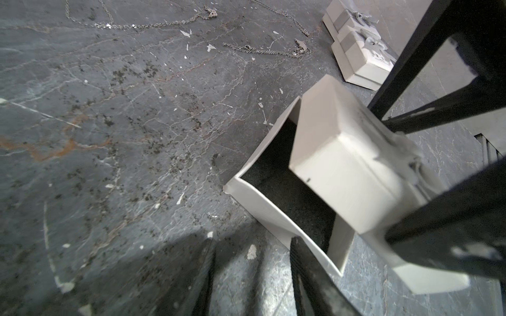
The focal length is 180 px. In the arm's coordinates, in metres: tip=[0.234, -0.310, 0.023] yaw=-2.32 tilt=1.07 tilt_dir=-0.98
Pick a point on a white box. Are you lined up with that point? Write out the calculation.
White box: at (352, 160)
Spot straight below the gripper: (245, 252)
Error right in the picture ~ 0.017 m
Error up in the picture ~ 0.026 m
Picture right, in the arm's axes = (cos(yaw), sin(yaw)) = (cos(-2.32), sin(-2.32)) = (-0.681, -0.732)
Picture up, in the arm's axes = (-sin(yaw), cos(yaw)) = (0.732, -0.681)
Move = error right * picture right + error up * picture up = 0.017 * (-0.681, -0.732) + 0.026 * (0.732, -0.681) = (0.007, -0.030) m
New position = tip + move = (0.234, -0.310) + (0.007, -0.030) = (0.241, -0.340) m
Length of the move = sqrt(0.007**2 + (-0.030)**2) = 0.031 m
Lined up (within 0.02 m)? 0.031 >= 0.02, so no
